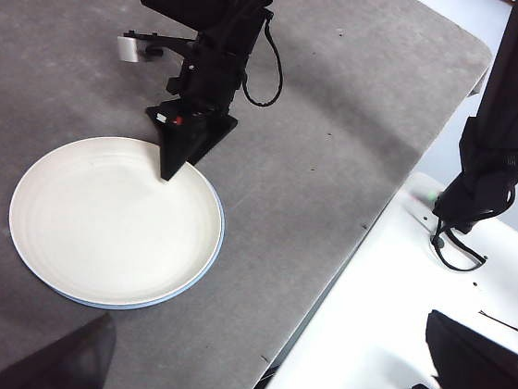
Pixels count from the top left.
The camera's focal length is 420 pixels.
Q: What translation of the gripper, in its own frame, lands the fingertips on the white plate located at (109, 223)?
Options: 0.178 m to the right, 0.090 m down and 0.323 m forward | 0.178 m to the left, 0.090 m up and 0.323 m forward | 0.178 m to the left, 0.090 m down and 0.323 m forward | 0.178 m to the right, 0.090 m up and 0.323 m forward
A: 0.178 m to the left, 0.090 m down and 0.323 m forward
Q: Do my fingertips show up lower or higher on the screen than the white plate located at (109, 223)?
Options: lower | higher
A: lower
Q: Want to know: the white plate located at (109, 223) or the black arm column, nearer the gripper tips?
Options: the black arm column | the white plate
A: the white plate
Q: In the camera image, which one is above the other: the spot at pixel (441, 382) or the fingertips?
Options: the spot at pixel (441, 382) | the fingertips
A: the fingertips
